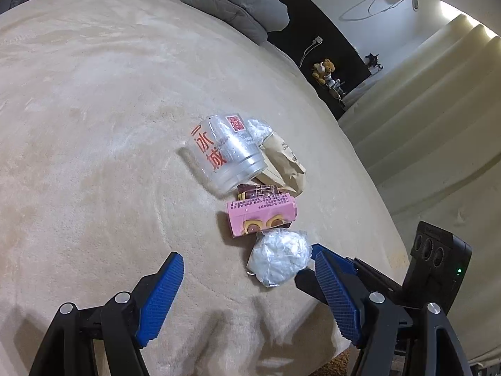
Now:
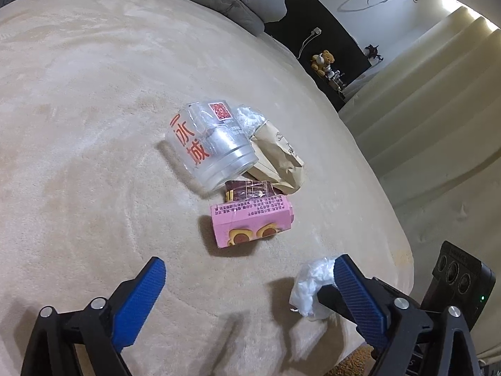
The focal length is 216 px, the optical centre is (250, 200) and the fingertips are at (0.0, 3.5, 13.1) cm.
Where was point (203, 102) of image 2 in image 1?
[220, 115]
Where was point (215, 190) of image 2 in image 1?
[229, 192]
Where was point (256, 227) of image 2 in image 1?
[266, 218]
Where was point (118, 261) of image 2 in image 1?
[150, 249]
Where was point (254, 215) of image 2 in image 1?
[264, 208]
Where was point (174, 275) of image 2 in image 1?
[198, 262]
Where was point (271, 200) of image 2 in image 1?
[277, 196]
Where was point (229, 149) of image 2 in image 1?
[243, 157]
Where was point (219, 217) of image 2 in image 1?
[234, 211]
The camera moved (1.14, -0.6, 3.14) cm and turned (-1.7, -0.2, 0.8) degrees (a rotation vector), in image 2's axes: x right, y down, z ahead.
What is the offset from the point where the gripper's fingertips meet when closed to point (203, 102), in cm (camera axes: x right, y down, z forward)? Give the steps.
Match in image 1: (220, 115)
Lens distortion: too large to triangulate
Depth ≈ 17.8 cm
Right of the camera ≈ -4.3 cm
Down from the camera ≈ -8.8 cm
Offset = (right, down, depth) − fingertips = (-4.3, -8.8, 17.8) − (0.0, 3.5, 13.1) = (-4.3, -12.3, 4.7) cm
Between the fingers? no
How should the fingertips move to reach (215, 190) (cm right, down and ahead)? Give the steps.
Match in image 1: (229, 192)
Lens distortion: small
Corrected for the turn = (229, 192) rotated by (1.7, 0.2, -0.8) degrees = (230, 186)
Parallax in x = 230 − 215 = 15 px
Pixels from centre = 230 − 250 = -20 px
Depth = (focal length × move right − pixels from centre × move ahead) ÷ parallax = (216 × 1.14 − (-20) × 3.14) ÷ 15 = (246.24 − (-62.8)) ÷ 15 = 309.04 ÷ 15 = 20.6 cm
Right of the camera = (x − centre x) × depth ÷ focal length = (215 − 250) × 20.6 ÷ 216 = -3.3 cm
Down from the camera = (y − centre y) × depth ÷ focal length = (190 − 200) × 20.6 ÷ 216 = -1.0 cm
Offset = (right, down, depth) − fingertips = (-3.3, -1.0, 20.6) − (0.0, 3.5, 13.1) = (-3.3, -4.5, 7.5) cm
Between the fingers? no
